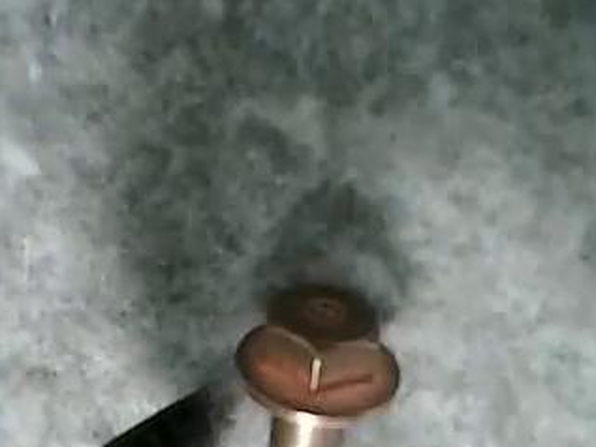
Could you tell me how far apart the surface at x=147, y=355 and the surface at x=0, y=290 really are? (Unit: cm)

2.2

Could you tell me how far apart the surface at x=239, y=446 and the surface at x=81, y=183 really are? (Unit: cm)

4.4

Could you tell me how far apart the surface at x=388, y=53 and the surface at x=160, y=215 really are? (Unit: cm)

3.4

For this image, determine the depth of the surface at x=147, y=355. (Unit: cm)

11.5

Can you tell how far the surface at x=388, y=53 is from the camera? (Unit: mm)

102

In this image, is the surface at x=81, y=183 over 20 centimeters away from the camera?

no

